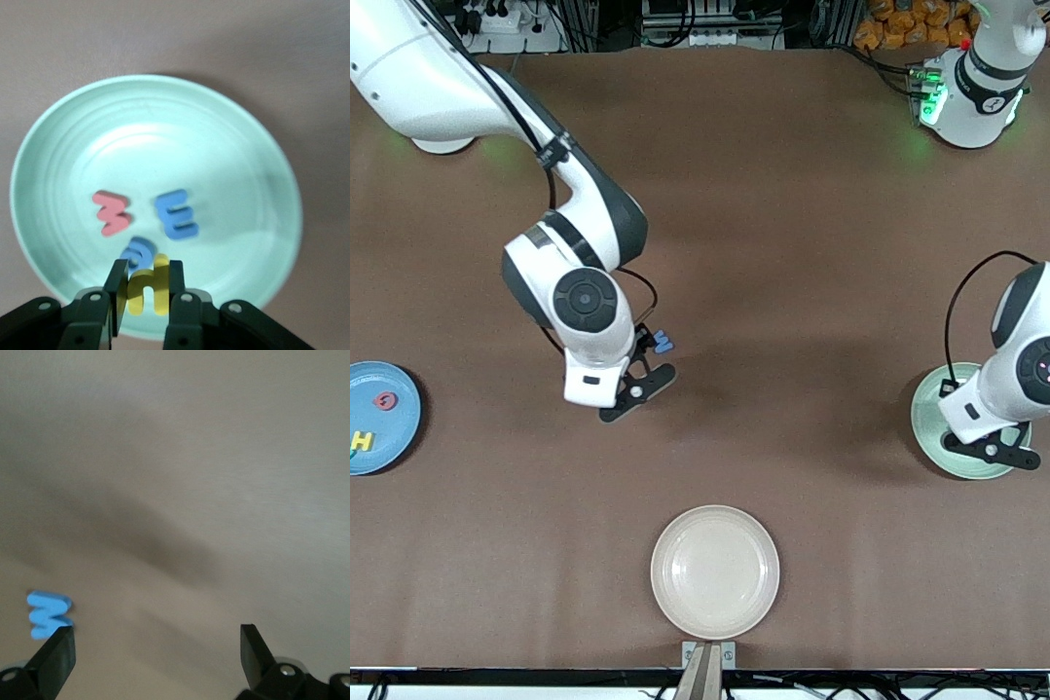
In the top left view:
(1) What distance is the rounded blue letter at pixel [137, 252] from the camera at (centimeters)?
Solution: about 22.1cm
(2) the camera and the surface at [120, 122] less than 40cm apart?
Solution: yes
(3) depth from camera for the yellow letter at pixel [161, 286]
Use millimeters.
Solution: about 141mm
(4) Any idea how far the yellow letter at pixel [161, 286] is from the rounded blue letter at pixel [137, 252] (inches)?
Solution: about 3.3in
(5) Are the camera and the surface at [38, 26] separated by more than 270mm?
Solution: no
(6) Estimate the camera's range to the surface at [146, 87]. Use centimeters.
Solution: about 17.3cm
